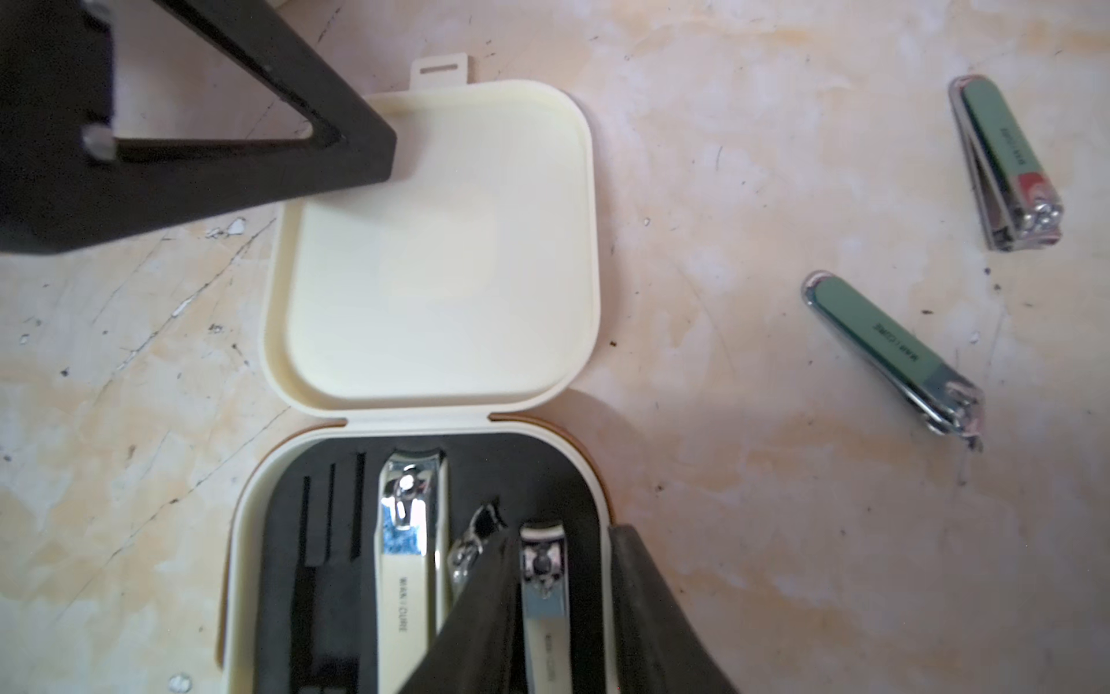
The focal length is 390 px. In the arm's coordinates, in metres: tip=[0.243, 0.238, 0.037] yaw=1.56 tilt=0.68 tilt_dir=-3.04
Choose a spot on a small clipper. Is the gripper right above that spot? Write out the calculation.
Small clipper: pixel (543, 576)
Going straight down, the gripper lands at: (561, 551)
Error right in the image ~ -0.005 m
Error up in the image ~ -0.006 m
Image right, in the arm's axes = (cos(yaw), sin(yaw)) = (cos(1.56), sin(1.56)) = (0.011, 1.000)
Image up, in the arm's axes = (-sin(yaw), cos(yaw)) = (-1.000, 0.011)
Move = error right * image right + error up * image up = -0.005 * (0.011, 1.000) + (-0.006) * (-1.000, 0.011) = (0.006, -0.005) m
New position = tip + move = (0.243, 0.238) + (0.006, -0.005) = (0.249, 0.233) m
Length of the move = sqrt(0.006**2 + (-0.005)**2) = 0.008 m
Lined up (within 0.02 m)? 0.008 < 0.02, so yes
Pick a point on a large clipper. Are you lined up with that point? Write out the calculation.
Large clipper: pixel (409, 540)
Going straight down, the gripper lands at: (561, 551)
Error right in the image ~ -0.042 m
Error up in the image ~ 0.002 m
Image right, in the arm's axes = (cos(yaw), sin(yaw)) = (cos(1.56), sin(1.56)) = (0.011, 1.000)
Image up, in the arm's axes = (-sin(yaw), cos(yaw)) = (-1.000, 0.011)
Move = error right * image right + error up * image up = -0.042 * (0.011, 1.000) + 0.002 * (-1.000, 0.011) = (-0.002, -0.042) m
New position = tip + move = (0.243, 0.238) + (-0.002, -0.042) = (0.241, 0.196) m
Length of the move = sqrt((-0.002)**2 + (-0.042)**2) = 0.042 m
Lined up (within 0.02 m)? 0.042 >= 0.02, so no
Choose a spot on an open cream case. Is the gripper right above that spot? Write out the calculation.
Open cream case: pixel (439, 240)
Going straight down, the gripper lands at: (561, 551)
Error right in the image ~ -0.044 m
Error up in the image ~ 0.092 m
Image right, in the arm's axes = (cos(yaw), sin(yaw)) = (cos(1.56), sin(1.56)) = (0.011, 1.000)
Image up, in the arm's axes = (-sin(yaw), cos(yaw)) = (-1.000, 0.011)
Move = error right * image right + error up * image up = -0.044 * (0.011, 1.000) + 0.092 * (-1.000, 0.011) = (-0.092, -0.043) m
New position = tip + move = (0.243, 0.238) + (-0.092, -0.043) = (0.151, 0.195) m
Length of the move = sqrt((-0.092)**2 + (-0.043)**2) = 0.102 m
Lined up (within 0.02 m)? 0.102 >= 0.02, so no
